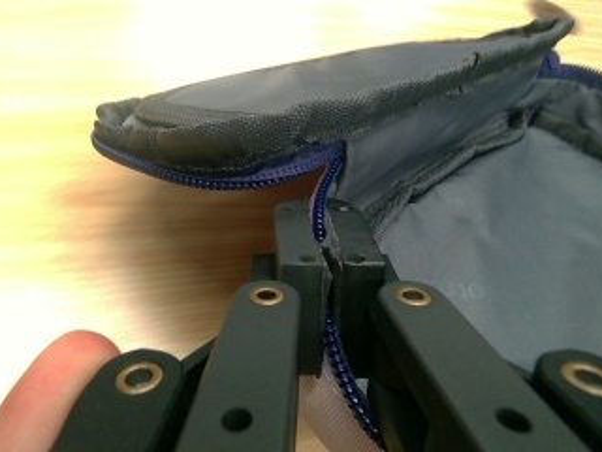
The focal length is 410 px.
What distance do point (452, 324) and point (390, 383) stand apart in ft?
0.06

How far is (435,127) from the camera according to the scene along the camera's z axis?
0.19 m

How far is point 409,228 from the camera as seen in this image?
205 mm

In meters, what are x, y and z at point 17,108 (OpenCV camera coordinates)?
(-0.133, -0.055, 0.181)

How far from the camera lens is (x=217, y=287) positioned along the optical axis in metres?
0.17

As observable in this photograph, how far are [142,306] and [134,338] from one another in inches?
0.49

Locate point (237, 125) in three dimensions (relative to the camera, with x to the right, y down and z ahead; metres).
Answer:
(-0.016, -0.025, 0.101)

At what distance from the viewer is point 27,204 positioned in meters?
0.16

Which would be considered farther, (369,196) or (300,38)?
(300,38)

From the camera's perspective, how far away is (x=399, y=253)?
0.20 m

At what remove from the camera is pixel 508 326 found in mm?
187

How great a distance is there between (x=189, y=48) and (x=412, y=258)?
0.571 ft

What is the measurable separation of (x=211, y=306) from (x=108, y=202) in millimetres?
64

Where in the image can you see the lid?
(326, 104)

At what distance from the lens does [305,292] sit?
8.1 centimetres

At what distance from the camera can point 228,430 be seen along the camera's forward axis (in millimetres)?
49

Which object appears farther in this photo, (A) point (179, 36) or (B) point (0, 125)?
(A) point (179, 36)
